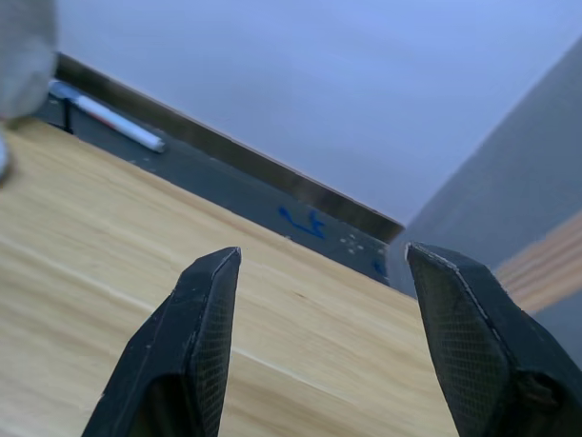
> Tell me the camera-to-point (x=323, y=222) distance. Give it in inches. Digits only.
48
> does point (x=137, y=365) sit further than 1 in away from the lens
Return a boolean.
true
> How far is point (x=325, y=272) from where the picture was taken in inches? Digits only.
12
